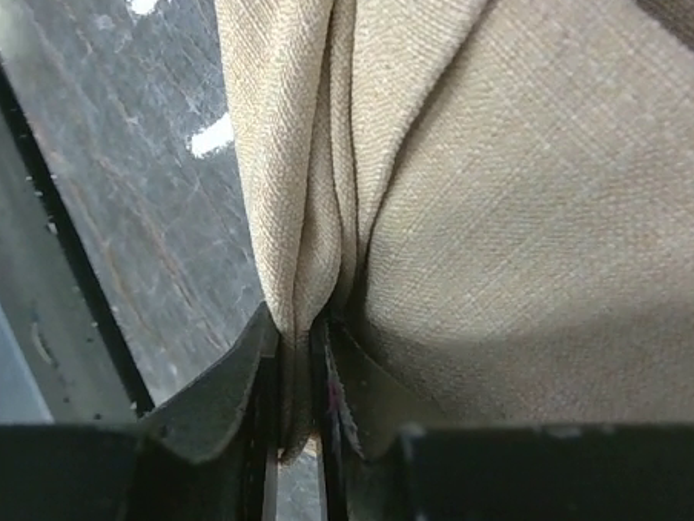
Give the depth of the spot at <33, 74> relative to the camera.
8.9 inches.
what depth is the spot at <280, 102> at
3.9 inches.
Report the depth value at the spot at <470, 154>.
3.5 inches.
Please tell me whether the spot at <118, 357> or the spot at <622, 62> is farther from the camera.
The spot at <118, 357>.
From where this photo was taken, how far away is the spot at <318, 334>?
4.8 inches.
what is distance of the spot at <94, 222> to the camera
9.2 inches.
